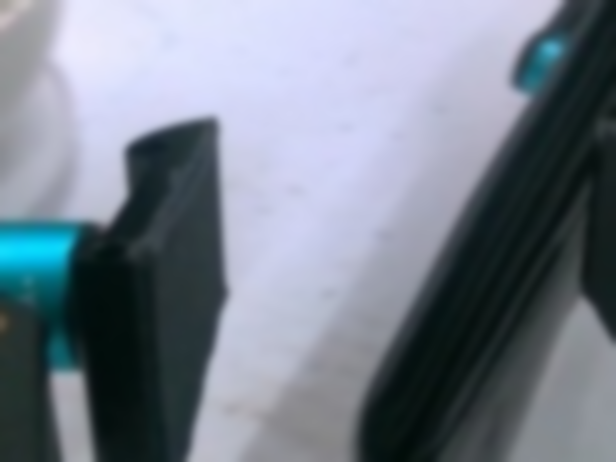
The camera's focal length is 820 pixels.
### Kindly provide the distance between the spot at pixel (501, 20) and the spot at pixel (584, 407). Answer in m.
about 0.218 metres

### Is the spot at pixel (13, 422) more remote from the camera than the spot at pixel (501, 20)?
no

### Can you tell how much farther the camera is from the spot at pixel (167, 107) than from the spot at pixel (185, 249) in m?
about 0.198 metres

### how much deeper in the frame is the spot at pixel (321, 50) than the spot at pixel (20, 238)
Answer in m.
about 0.245 metres

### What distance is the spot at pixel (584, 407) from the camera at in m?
about 0.219 metres

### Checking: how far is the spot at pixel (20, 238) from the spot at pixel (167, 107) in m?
about 0.208 metres

